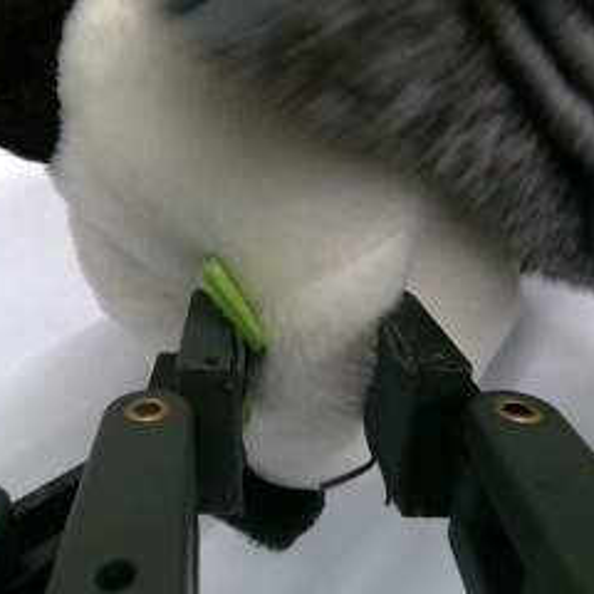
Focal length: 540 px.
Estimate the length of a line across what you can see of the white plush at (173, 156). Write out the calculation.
True span ≈ 7.4 cm
Endpoints: (62, 45), (372, 355)
Apparent span = √((372 − 62)² + (355 − 45)²) = 438 px
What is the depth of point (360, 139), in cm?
10.2
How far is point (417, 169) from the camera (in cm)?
10.6
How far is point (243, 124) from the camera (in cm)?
10.3
